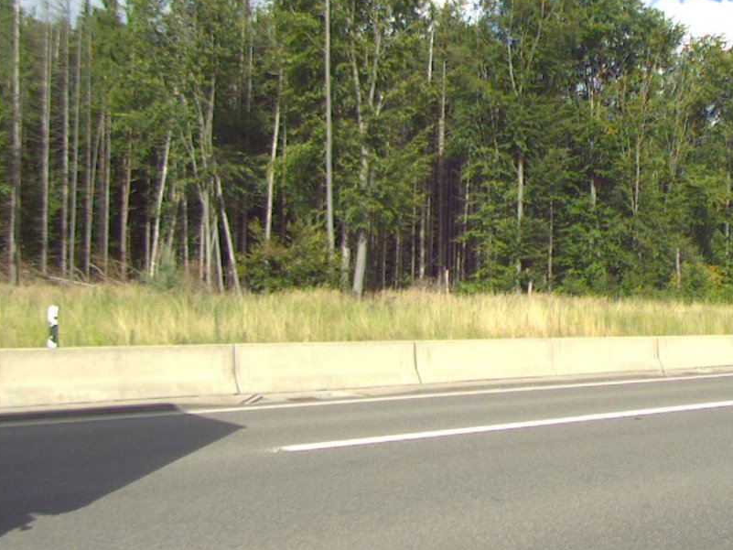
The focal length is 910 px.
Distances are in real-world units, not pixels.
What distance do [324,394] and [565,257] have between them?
183ft

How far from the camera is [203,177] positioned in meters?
54.1

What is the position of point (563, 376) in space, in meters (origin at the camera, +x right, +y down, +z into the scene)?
(3.91, 1.94, 17.65)

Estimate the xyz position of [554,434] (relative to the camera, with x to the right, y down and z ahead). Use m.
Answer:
(2.17, 1.76, 10.24)

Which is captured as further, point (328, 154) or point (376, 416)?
point (328, 154)

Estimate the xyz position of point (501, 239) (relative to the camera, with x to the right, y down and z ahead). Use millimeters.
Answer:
(8731, -2190, 57753)

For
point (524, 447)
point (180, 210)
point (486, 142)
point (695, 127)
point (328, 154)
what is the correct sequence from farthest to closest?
1. point (695, 127)
2. point (180, 210)
3. point (486, 142)
4. point (328, 154)
5. point (524, 447)

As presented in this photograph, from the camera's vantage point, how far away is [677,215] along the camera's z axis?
67.7m

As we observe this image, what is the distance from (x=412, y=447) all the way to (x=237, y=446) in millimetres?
1808

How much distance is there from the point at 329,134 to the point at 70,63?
143 ft

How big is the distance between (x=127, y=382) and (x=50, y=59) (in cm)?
864

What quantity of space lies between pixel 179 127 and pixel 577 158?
3074 cm

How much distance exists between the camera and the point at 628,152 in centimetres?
6578

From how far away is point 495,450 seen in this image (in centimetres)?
917

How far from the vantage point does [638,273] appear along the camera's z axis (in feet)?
210

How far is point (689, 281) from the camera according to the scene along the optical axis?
58750 millimetres

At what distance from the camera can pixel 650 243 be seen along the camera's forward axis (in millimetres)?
62275

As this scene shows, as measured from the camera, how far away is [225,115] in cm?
6014

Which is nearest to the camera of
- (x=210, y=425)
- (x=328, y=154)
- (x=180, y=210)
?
(x=210, y=425)

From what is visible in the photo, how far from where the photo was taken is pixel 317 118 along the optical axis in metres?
50.9

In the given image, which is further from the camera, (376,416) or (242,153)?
(242,153)

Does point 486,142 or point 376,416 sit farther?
point 486,142

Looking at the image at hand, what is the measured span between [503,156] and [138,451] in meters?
49.4
